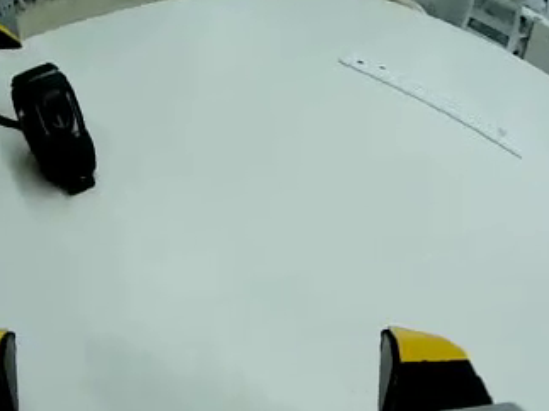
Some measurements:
### What depth would a depth sensor at the camera report for the tape measure seen at (55, 126) in millimetres?
Its depth is about 225 mm.

### How far does the camera sit from point (451, 136) in millimetres?
388 mm or so.

### What's the z-distance of point (36, 225) from the camera in millimetres?
Maybe 225 mm.

### Give me the range from the camera to point (211, 352). Report lengths in millimetres.
Maybe 189 mm.

### Can you tell me whether point (31, 365) or point (0, 14) is closer to the camera?
Going with point (31, 365).

### Next, the distance between point (0, 14) and the tape measure seen at (55, 126). Report lengths in millimetres.
About 918 mm, straight-line.

